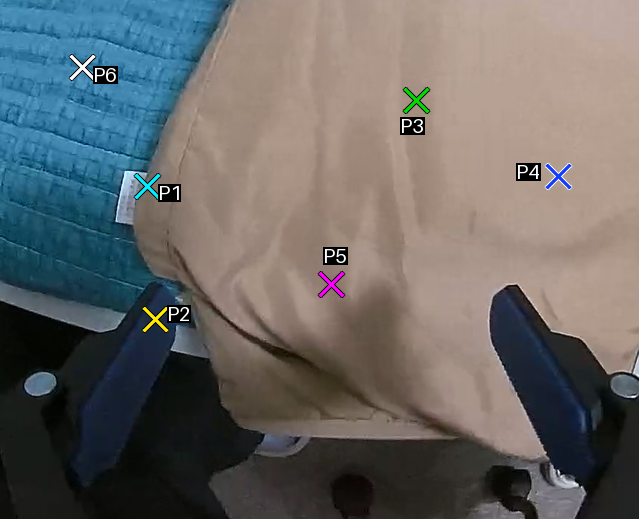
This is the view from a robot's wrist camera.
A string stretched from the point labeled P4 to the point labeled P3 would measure 7.2 cm.
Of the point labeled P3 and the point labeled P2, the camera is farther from the point labeled P3.
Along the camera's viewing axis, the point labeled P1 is 16.4 cm out.
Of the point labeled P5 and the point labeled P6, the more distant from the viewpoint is the point labeled P6.
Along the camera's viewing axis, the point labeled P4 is 18.3 cm out.
